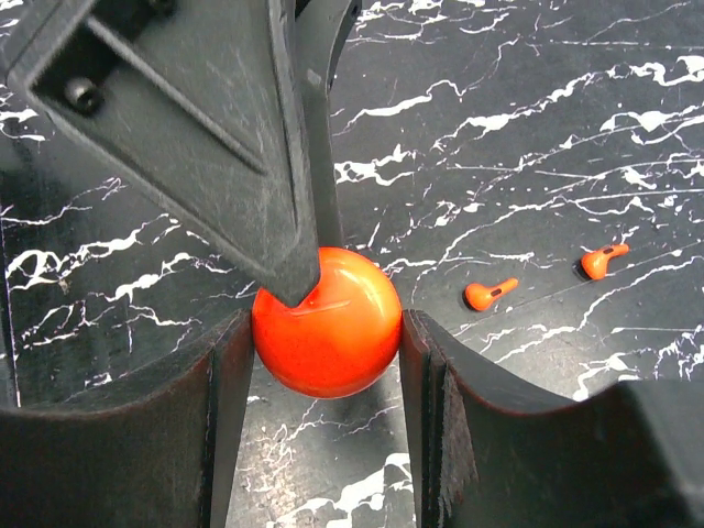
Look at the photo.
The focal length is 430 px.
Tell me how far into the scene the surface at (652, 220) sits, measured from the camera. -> 27.2 centimetres
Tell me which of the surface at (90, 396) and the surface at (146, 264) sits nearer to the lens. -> the surface at (90, 396)
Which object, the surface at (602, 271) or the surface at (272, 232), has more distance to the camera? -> the surface at (602, 271)
